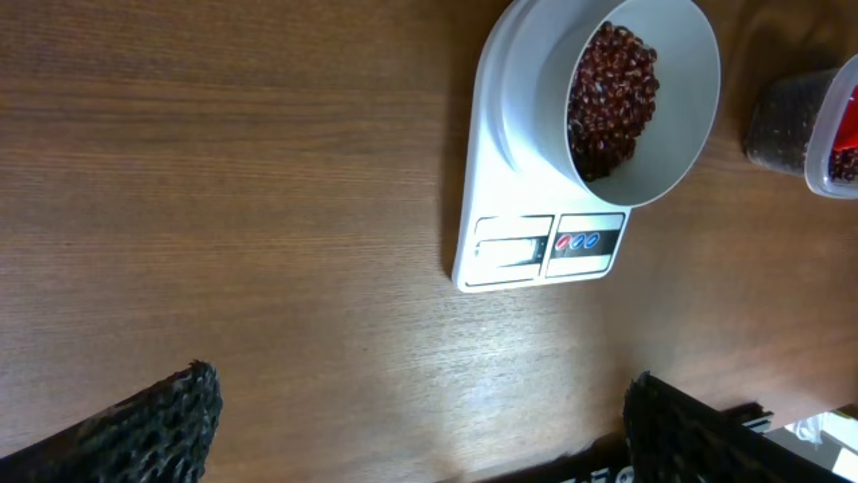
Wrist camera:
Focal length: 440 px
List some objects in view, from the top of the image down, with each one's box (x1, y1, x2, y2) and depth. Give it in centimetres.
1. white kitchen scale: [453, 0, 630, 292]; 32.0 cm
2. white bowl: [534, 0, 721, 207]; 27.3 cm
3. clear plastic container: [745, 56, 858, 199]; 37.5 cm

